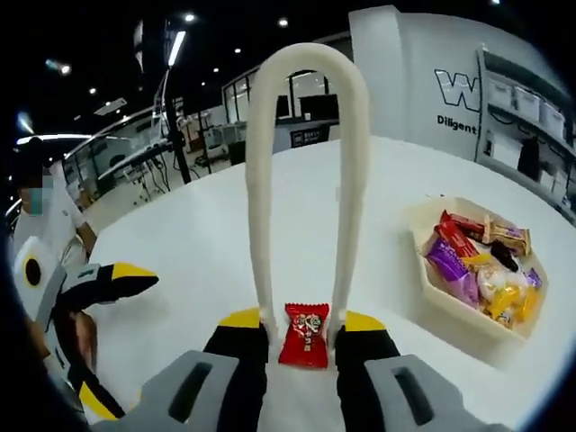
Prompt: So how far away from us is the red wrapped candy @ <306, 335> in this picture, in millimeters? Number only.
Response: 109

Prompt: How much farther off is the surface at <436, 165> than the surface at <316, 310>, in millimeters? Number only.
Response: 308

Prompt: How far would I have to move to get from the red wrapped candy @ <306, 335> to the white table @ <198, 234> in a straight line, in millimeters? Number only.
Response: 201

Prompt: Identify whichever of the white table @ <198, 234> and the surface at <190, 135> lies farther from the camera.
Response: surface at <190, 135>

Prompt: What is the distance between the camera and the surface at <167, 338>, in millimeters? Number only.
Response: 111

